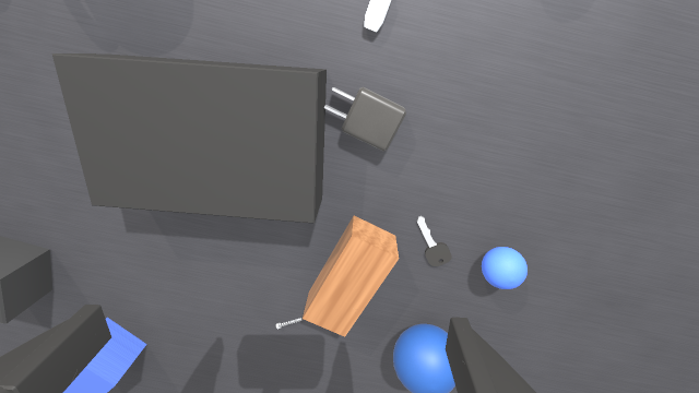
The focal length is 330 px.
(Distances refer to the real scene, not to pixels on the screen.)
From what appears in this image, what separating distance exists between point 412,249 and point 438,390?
10.9 centimetres

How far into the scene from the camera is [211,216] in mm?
273

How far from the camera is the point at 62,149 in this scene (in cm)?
25.6

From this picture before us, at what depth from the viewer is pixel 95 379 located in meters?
0.29

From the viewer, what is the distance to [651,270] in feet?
0.89

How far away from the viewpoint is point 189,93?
0.19 metres

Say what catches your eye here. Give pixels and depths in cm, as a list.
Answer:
- plug (371, 118): 21.9 cm
- key (434, 248): 27.0 cm
- box (198, 134): 20.2 cm
- bolt (286, 323): 30.9 cm
- ball (504, 268): 24.4 cm
- block (351, 276): 24.8 cm

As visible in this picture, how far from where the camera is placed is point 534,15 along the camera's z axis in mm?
206

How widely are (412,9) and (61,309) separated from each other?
404 mm

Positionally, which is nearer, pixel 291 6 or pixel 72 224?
pixel 291 6

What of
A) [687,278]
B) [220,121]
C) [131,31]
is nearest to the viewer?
[220,121]

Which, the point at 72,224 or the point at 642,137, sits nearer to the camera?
the point at 642,137

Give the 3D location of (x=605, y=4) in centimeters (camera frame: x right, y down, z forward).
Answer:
(15.5, -11.6, 20.2)

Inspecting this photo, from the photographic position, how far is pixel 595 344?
30.4 centimetres

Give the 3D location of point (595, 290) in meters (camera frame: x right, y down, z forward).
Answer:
(0.207, 0.080, 0.281)

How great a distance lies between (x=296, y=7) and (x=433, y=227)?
18.4 centimetres

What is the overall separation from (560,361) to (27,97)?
49.3 centimetres

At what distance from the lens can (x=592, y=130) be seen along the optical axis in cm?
23.1
